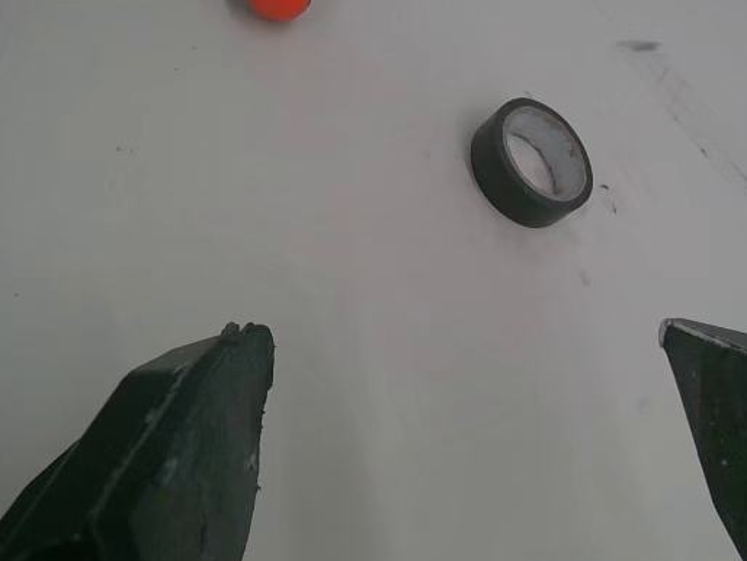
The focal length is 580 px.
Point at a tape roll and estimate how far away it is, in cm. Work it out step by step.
Position in the image: (525, 118)
Edges: (491, 116), (569, 212)
Span in the image = sqrt((569 - 491)^2 + (212 - 116)^2) = 124 px
True span: about 4.8 cm
Depth = focal length * true span / span in the image = 580 * 4.8 / 124 = 22.5 cm
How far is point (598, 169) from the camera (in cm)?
26.7
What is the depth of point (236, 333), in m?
0.09
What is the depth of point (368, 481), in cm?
15.0
